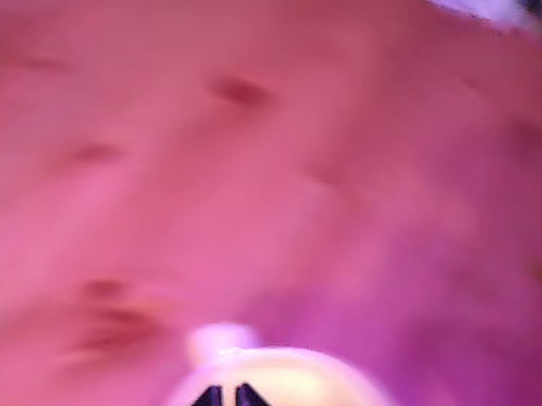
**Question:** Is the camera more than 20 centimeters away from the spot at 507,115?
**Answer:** yep

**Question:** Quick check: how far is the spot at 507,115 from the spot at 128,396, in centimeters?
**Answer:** ~29.3 centimeters

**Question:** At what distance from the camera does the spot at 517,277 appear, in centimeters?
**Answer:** ~36.8 centimeters

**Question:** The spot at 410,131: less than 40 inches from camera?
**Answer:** yep

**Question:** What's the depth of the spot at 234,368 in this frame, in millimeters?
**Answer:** ~249 millimeters

